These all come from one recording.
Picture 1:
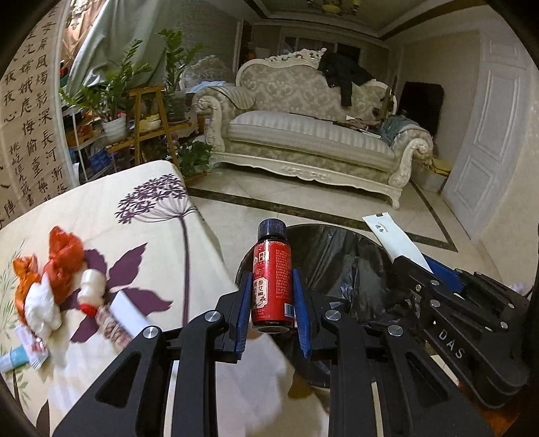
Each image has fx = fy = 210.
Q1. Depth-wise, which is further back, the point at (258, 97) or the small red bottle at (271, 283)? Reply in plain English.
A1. For the point at (258, 97) versus the small red bottle at (271, 283), the deeper object is the point at (258, 97).

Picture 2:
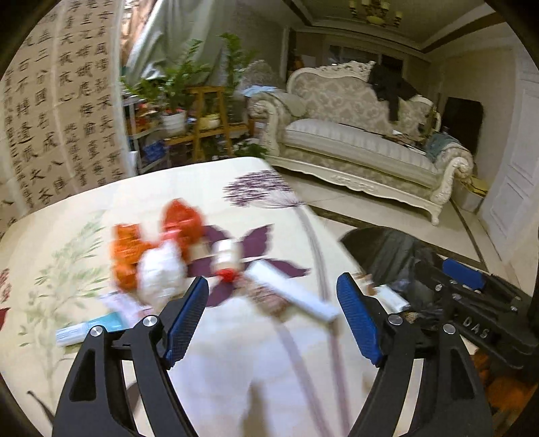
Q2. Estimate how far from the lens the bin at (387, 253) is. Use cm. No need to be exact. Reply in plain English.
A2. The distance between the camera and the bin at (387, 253) comes out to 38 centimeters.

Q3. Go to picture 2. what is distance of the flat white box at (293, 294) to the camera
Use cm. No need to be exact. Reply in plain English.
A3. The scene depth at the flat white box at (293, 294) is 17 centimeters.

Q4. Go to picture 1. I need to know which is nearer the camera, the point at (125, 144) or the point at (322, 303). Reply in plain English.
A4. Depth-wise, of the point at (125, 144) and the point at (322, 303), the nearer is the point at (322, 303).

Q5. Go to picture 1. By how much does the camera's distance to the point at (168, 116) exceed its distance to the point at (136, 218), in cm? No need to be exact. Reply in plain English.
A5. The range offset of the point at (168, 116) beyond the point at (136, 218) is 78 centimeters.

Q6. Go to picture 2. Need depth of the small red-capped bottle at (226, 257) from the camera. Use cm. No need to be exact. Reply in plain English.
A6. The camera sees the small red-capped bottle at (226, 257) at a depth of 19 centimeters.

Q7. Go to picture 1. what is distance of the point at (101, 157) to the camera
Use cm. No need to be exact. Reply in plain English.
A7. The distance between the lens and the point at (101, 157) is 97 centimeters.

